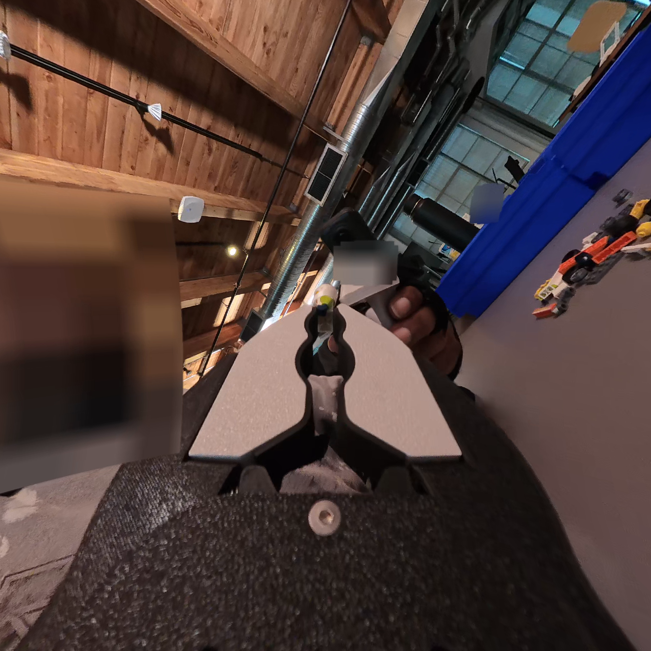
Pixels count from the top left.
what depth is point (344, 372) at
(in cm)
approximately 10.5 cm
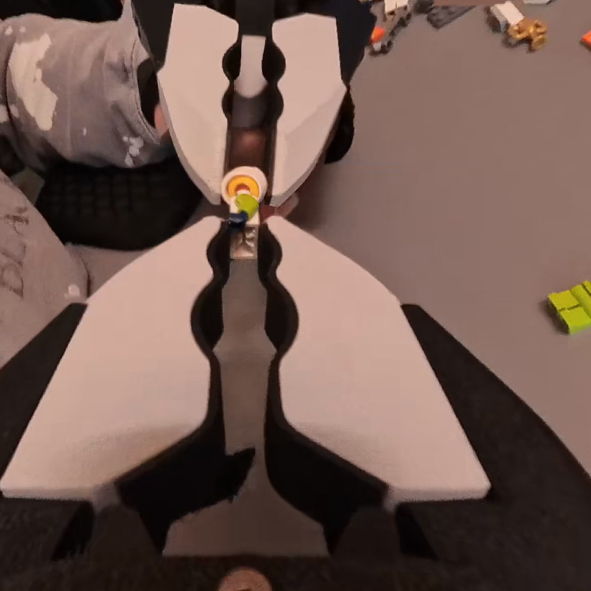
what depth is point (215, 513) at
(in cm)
approximately 24.0 cm
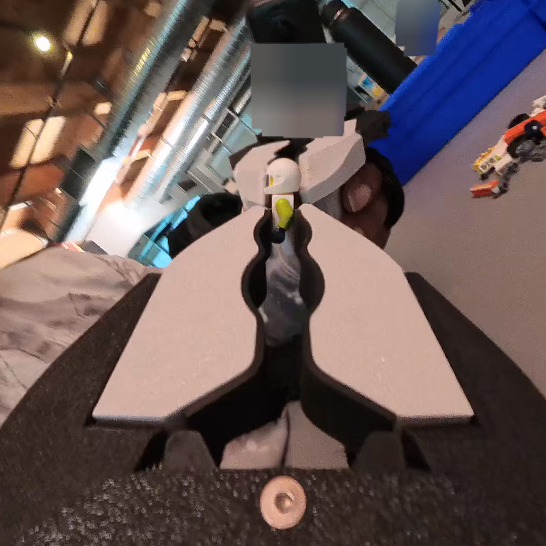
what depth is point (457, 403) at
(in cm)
approximately 6.8 cm
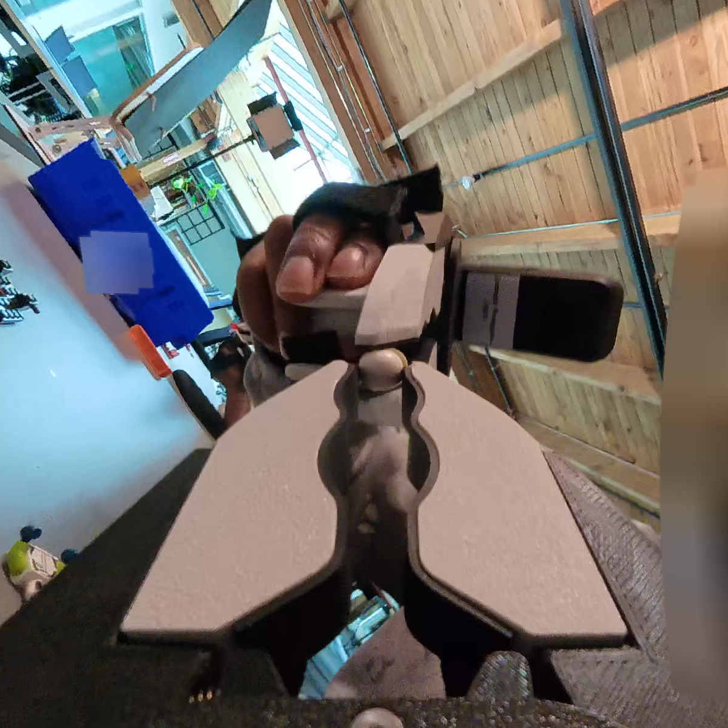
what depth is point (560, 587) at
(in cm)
approximately 6.5 cm
